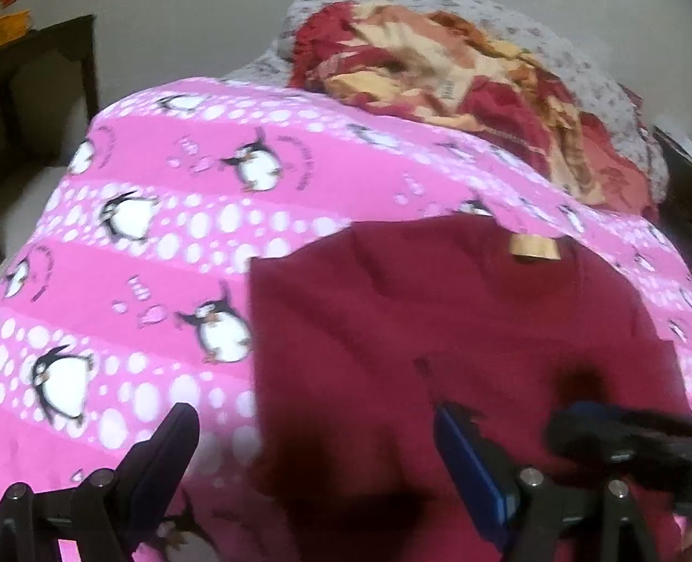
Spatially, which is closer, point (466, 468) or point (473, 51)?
point (466, 468)

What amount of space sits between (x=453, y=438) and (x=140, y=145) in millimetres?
319

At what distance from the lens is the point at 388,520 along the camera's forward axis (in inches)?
5.56

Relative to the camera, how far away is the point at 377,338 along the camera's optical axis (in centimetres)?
21.0

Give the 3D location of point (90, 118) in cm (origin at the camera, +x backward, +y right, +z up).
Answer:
(-113.6, -118.7, 82.7)

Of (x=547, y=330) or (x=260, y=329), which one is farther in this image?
(x=547, y=330)

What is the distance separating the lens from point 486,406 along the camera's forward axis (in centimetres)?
19.5

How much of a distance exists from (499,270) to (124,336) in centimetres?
28.1

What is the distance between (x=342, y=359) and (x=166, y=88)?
35.8cm

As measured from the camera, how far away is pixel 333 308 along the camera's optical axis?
0.218 metres

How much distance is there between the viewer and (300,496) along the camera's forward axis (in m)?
0.143

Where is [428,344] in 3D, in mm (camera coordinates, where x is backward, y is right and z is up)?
(-214, 55, -41)

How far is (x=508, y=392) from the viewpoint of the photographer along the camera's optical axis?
8.06 inches

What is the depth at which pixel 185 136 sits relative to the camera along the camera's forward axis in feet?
0.837

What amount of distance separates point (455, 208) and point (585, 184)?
2.319 ft

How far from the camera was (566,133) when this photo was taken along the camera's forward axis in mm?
665

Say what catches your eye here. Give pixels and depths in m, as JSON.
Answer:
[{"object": "tan neck label", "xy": [533, 248], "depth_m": 0.255}, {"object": "penguin-print pink bedcover", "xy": [145, 253], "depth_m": 0.219}, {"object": "red-and-cream blanket", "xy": [459, 67], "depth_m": 0.582}]
